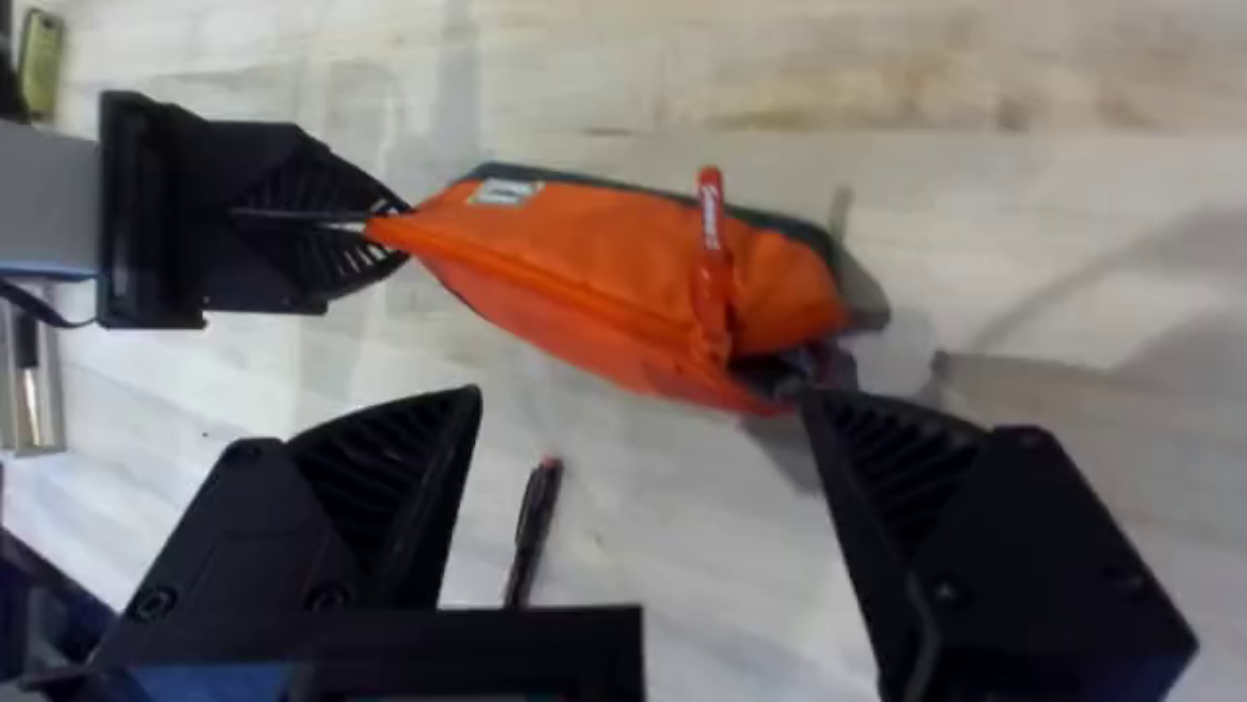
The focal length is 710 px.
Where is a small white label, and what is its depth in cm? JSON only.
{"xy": [509, 194], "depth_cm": 34.2}
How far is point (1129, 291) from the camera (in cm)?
25.4
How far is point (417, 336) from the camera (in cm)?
45.0
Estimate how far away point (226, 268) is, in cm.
31.5
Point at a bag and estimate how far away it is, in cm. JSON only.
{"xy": [665, 285], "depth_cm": 26.8}
